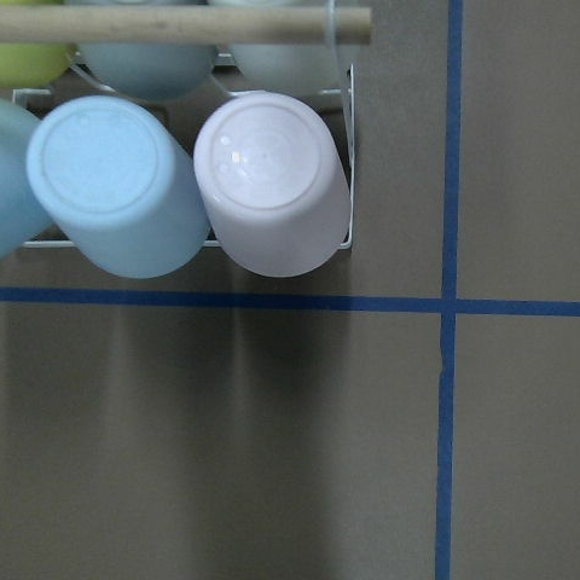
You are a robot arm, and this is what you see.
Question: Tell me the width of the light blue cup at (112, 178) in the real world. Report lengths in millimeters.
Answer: I'd estimate 61 millimeters.

